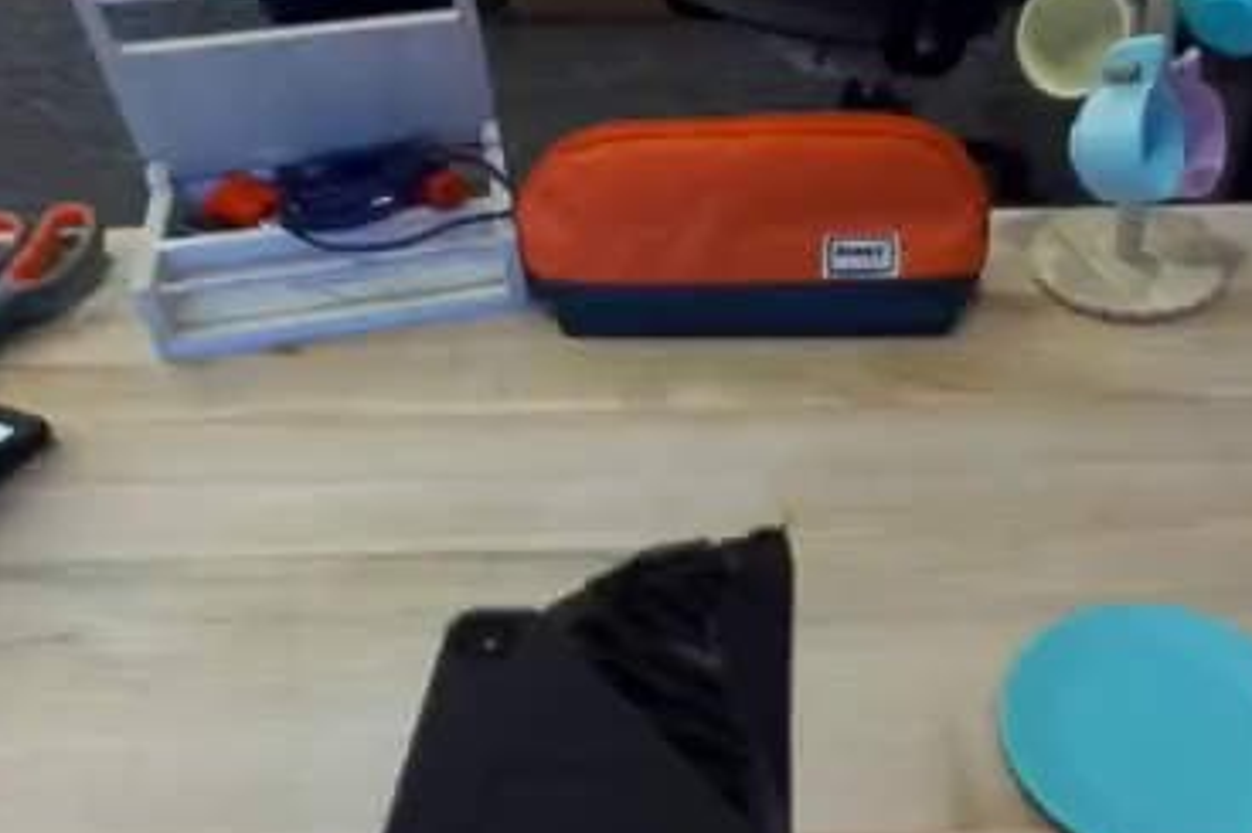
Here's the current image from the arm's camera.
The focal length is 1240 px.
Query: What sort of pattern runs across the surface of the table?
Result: It has light wood grain with faint darker streaks running across it.
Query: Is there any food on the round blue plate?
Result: No, it's empty.
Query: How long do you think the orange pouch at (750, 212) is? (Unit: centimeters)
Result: Roughly 23.2 cm
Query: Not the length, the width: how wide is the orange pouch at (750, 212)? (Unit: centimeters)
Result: Roughly 10.6 cm
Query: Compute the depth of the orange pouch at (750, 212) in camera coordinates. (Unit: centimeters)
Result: Roughly 59.5 cm
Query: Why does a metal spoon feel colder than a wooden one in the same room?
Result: Metal conducts heat away from your hand faster than wood does.
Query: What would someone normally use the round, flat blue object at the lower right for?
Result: Serving or eating food
